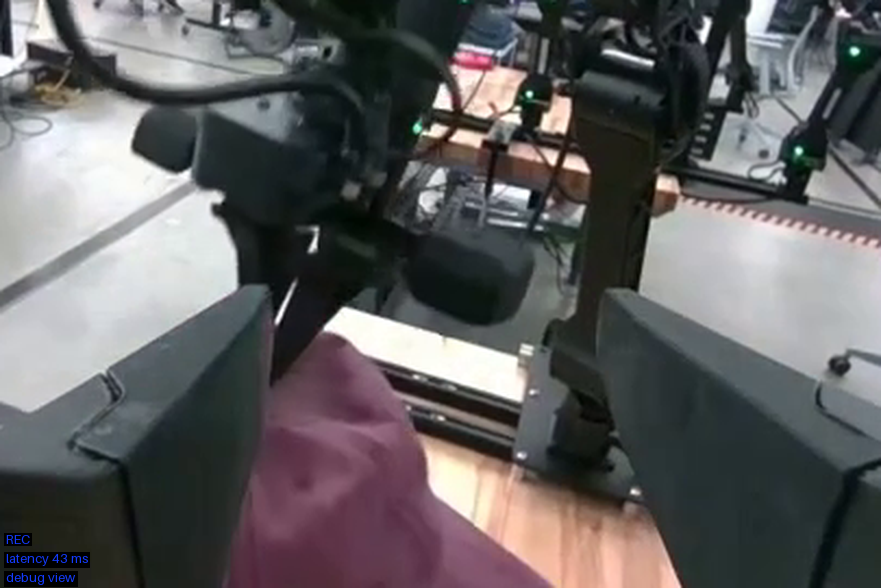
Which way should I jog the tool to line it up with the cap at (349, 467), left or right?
left

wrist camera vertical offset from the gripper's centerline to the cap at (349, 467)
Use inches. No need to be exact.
6in down

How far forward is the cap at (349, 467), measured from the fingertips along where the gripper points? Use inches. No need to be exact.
6in

